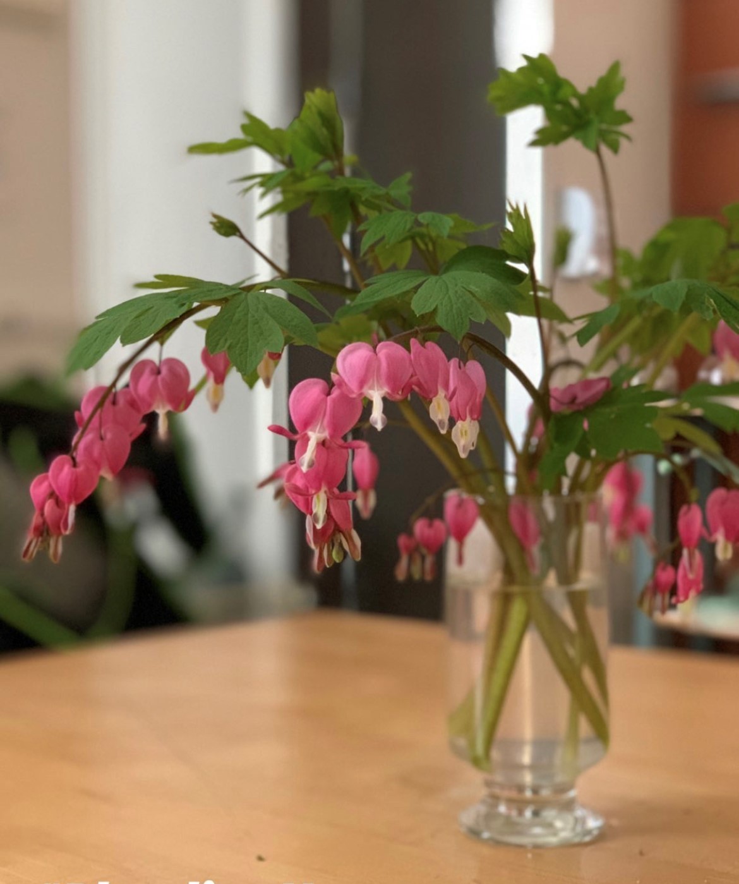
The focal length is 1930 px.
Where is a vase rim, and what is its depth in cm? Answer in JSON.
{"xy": [535, 496], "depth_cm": 71.2}
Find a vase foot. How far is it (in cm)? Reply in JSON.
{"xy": [531, 819], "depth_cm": 72.1}
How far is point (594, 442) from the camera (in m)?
0.649
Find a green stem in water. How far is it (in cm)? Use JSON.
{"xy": [566, 666], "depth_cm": 70.9}
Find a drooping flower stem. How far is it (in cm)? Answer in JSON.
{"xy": [132, 361], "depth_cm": 63.1}
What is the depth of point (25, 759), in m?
0.862
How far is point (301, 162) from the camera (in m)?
0.687
